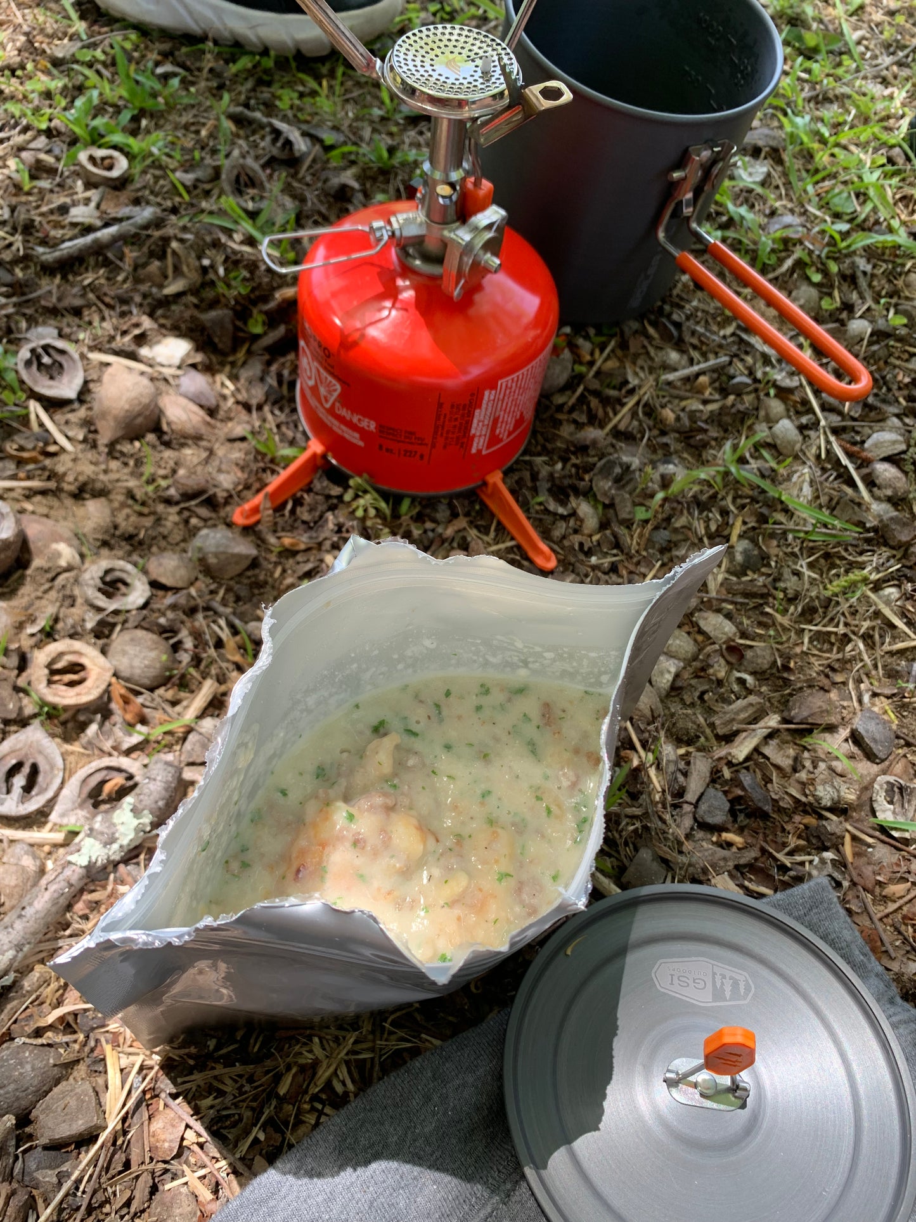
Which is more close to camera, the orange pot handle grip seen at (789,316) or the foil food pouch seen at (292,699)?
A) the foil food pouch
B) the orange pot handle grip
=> A
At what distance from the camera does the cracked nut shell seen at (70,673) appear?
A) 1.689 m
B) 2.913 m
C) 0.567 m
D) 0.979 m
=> C
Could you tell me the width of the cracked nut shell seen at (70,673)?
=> 0.032 m
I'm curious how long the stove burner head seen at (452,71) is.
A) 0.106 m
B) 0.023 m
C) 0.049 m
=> C
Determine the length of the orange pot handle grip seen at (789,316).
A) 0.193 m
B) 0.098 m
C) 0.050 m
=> B
